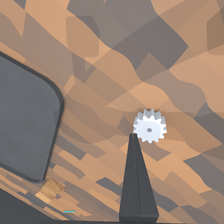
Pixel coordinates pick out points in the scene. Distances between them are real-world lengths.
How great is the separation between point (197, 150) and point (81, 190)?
0.967 ft

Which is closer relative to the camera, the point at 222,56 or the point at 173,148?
the point at 222,56

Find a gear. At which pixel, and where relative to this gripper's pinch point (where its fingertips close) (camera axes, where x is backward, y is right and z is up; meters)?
(150, 123), offset (-0.017, 0.026, 0.012)

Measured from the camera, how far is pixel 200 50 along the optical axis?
0.117 meters

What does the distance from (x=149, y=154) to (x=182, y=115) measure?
0.297 ft

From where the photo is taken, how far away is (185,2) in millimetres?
106

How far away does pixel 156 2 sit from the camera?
0.113 m

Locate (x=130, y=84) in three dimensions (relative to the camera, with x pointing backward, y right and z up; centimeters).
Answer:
(-15.7, 2.5, 3.7)

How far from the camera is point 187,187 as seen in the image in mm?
208

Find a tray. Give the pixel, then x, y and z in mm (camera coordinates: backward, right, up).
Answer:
(15, 114), at (-248, -178, -5)

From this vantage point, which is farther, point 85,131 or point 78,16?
point 85,131

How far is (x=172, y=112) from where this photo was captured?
155 millimetres

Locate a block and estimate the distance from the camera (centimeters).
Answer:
(48, 191), 31.0 centimeters

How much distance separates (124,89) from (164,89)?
52 millimetres

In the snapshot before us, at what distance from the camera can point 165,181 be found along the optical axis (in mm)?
217

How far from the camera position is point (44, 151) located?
27.8 centimetres

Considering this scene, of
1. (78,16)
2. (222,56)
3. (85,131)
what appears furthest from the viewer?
(85,131)

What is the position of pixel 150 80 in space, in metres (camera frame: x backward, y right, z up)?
(-0.147, 0.050, 0.040)

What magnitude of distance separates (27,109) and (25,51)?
0.099 metres

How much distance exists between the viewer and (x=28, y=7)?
15.5cm
